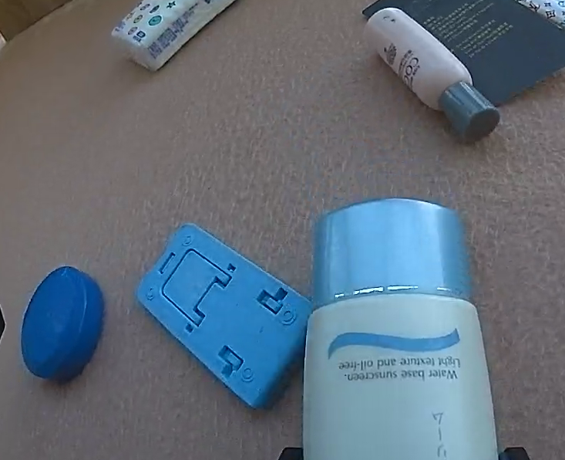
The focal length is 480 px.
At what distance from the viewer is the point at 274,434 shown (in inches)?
5.34

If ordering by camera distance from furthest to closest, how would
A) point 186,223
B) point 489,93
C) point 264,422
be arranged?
point 186,223
point 489,93
point 264,422

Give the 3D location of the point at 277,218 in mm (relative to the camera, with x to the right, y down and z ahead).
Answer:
(-2, -4, 174)

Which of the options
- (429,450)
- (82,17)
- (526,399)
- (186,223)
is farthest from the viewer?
(82,17)

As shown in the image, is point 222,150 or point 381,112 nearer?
point 381,112

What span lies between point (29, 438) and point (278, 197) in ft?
0.518

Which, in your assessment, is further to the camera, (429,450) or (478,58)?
(478,58)

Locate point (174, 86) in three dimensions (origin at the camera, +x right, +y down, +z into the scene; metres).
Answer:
(-0.062, -0.080, 0.252)

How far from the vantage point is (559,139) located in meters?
0.141

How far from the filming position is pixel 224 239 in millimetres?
180

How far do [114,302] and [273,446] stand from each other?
9.8 cm

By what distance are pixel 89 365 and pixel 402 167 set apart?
14.7 centimetres

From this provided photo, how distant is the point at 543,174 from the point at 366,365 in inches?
3.53

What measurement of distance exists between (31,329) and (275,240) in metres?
0.123

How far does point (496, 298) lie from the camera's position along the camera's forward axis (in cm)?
12.6

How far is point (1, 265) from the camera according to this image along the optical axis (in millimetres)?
260

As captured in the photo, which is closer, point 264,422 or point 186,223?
point 264,422

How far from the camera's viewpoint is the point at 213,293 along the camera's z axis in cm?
16.3

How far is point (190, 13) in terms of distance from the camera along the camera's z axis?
257 millimetres

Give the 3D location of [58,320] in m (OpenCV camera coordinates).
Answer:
(-0.099, 0.033, 0.188)

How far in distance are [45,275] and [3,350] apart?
0.048 m

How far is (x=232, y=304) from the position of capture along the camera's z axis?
15.7 cm

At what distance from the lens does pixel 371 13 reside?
21.0 centimetres
